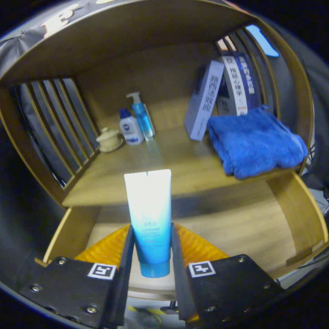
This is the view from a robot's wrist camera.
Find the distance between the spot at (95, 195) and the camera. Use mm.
285 millimetres
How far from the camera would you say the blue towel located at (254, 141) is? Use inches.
8.5 inches
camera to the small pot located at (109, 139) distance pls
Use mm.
448 millimetres
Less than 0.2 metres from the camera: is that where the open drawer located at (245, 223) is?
no
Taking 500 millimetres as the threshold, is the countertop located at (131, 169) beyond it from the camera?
no
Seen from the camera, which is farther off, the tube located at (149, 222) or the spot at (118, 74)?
the spot at (118, 74)
